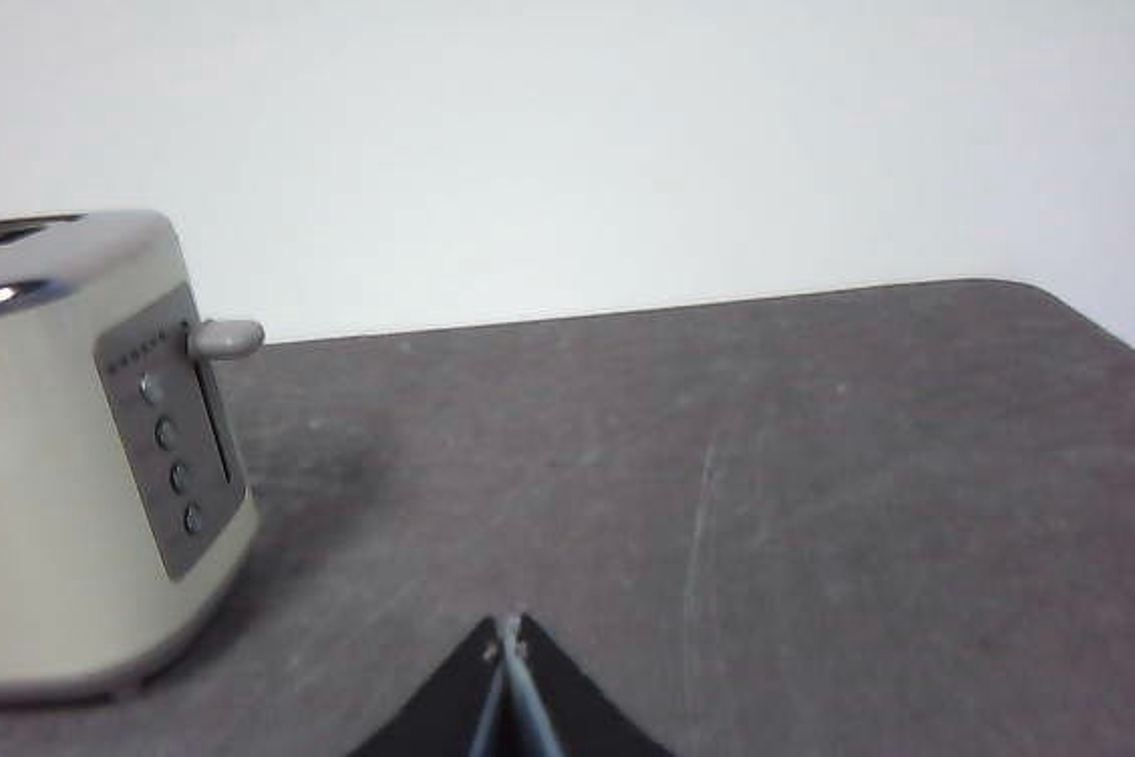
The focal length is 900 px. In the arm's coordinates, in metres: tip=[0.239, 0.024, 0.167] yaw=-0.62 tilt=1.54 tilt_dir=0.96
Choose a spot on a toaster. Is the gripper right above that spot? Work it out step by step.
Toaster: at (29, 488)
Going straight down, the gripper lands: below the image
Gap right in the image ≈ -0.178 m
Gap up in the image ≈ 0.200 m
Image right, in the arm's axes = (cos(yaw), sin(yaw)) = (cos(-0.62), sin(-0.62)) = (0.814, -0.581)
Image up, in the arm's axes = (-sin(yaw), cos(yaw)) = (0.581, 0.814)
Move = gap right × image right + gap up × image up = -0.178 × (0.814, -0.581) + 0.200 × (0.581, 0.814) = (-0.029, 0.266) m
New position = tip + move = (0.239, 0.024) + (-0.029, 0.266) = (0.210, 0.290) m
Distance to move = √((-0.029)² + 0.266²) = 0.268 m
Lined up (within 0.02 m)? 0.268 ≥ 0.02, so no
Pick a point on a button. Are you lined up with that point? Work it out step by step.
Button: at (166, 435)
Going straight down, the gripper lands: below the image
Gap right in the image ≈ -0.146 m
Gap up in the image ≈ 0.249 m
Image right, in the arm's axes = (cos(yaw), sin(yaw)) = (cos(-0.62), sin(-0.62)) = (0.814, -0.581)
Image up, in the arm's axes = (-sin(yaw), cos(yaw)) = (0.581, 0.814)
Move = gap right × image right + gap up × image up = -0.146 × (0.814, -0.581) + 0.249 × (0.581, 0.814) = (0.026, 0.288) m
New position = tip + move = (0.239, 0.024) + (0.026, 0.288) = (0.265, 0.312) m
Distance to move = √(0.026² + 0.288²) = 0.289 m
Lined up (within 0.02 m)? 0.289 ≥ 0.02, so no
